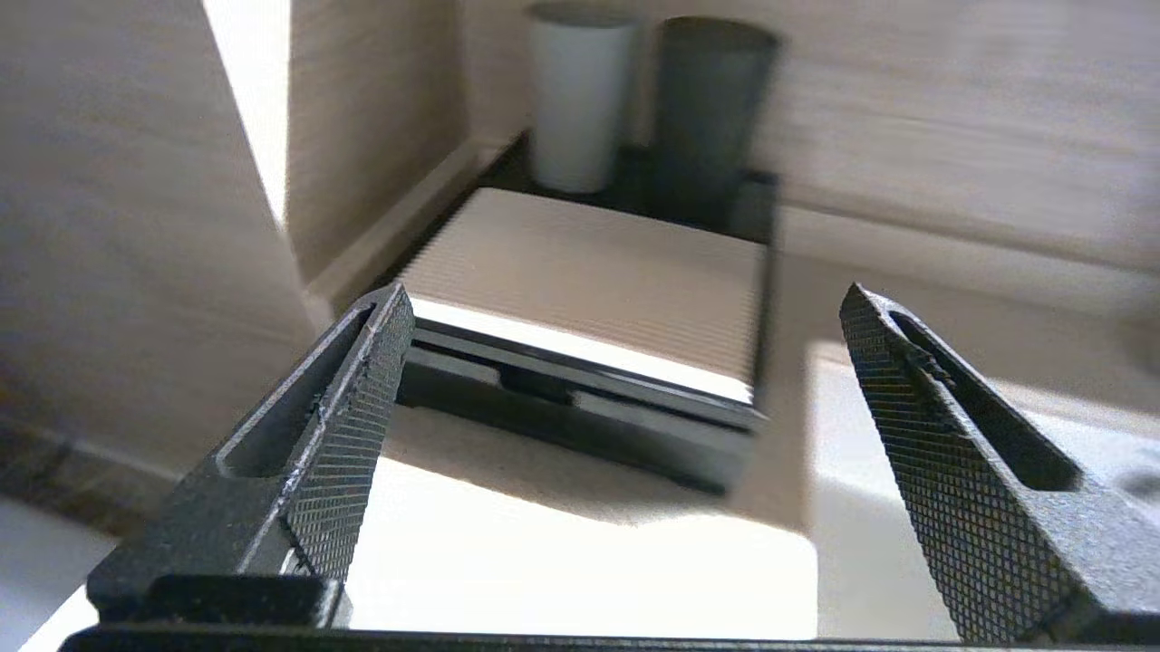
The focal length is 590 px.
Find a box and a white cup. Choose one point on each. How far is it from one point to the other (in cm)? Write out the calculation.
Box: pixel (597, 271), depth ≈ 35.0 cm
White cup: pixel (580, 100), depth ≈ 37.1 cm
Offset across the image ≈ 11.0 cm
Depth offset = 37.1 - 35.0 = 2.1 cm
Total distance = √(offset across the image² + depth offset²) = √(11.0² + 2.1²) = 11.2 cm
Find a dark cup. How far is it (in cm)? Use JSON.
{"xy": [706, 119], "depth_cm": 37.4}
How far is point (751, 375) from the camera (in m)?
0.291
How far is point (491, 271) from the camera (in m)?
0.345
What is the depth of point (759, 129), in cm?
47.2
